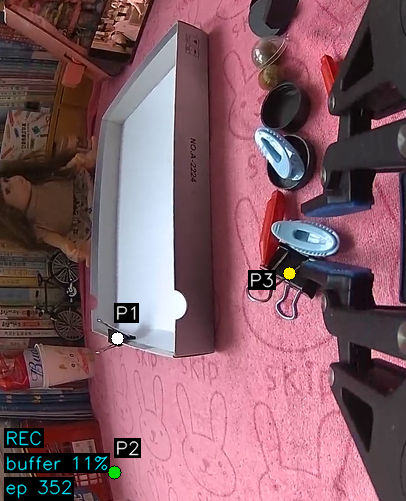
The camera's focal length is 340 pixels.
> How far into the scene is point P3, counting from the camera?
~0.176 m
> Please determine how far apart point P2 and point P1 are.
~0.356 m
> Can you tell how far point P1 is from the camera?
~0.334 m
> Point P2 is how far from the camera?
~0.497 m
